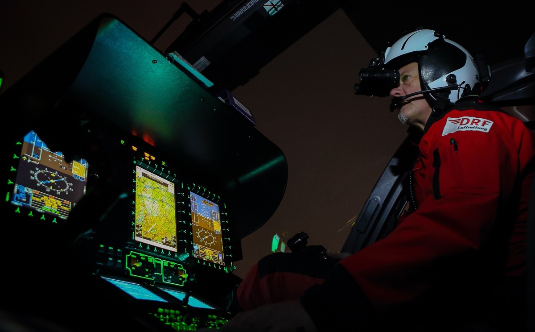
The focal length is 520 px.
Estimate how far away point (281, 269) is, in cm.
123.3
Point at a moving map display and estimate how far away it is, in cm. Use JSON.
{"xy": [155, 209], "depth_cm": 150.2}
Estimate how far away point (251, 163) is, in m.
1.834
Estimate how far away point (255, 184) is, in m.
1.893
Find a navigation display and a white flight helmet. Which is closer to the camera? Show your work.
Navigation display: pixel (48, 179), depth ≈ 123.3 cm
White flight helmet: pixel (436, 64), depth ≈ 148.4 cm
Depths: 123.3 < 148.4
Closer: navigation display
